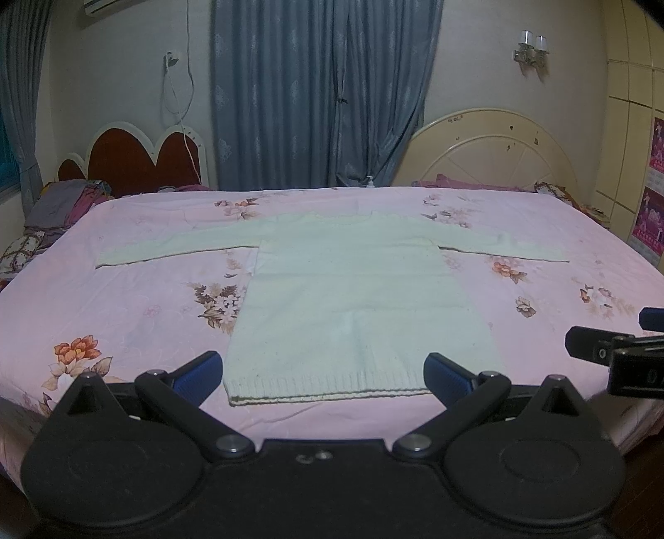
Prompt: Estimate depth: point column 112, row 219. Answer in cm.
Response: 72.9

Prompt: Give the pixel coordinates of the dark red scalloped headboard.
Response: column 136, row 161

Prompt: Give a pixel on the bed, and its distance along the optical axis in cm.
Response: column 136, row 298, 46.7 cm

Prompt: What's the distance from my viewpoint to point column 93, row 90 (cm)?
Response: 147.8

